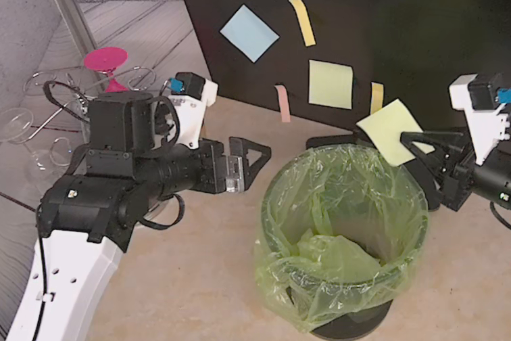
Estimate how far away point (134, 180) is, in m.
0.528
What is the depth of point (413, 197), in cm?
74.3
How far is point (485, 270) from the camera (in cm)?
94.3
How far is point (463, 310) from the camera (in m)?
0.893
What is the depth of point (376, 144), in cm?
65.7
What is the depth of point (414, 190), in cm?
74.5
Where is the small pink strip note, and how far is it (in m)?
(284, 107), 0.932 m
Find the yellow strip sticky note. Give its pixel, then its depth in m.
(308, 34), 0.772 m
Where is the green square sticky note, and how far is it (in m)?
(330, 84), 0.829 m
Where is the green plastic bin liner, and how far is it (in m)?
(343, 224), 0.883 m
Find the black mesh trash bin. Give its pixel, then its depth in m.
(341, 225), 0.884 m
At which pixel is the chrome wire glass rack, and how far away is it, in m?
(53, 119), 0.802 m
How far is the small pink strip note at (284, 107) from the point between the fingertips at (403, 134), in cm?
35.4
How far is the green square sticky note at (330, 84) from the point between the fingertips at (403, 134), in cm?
23.5
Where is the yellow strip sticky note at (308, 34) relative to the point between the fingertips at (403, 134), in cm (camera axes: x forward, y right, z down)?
14.8, -12.1, -14.9
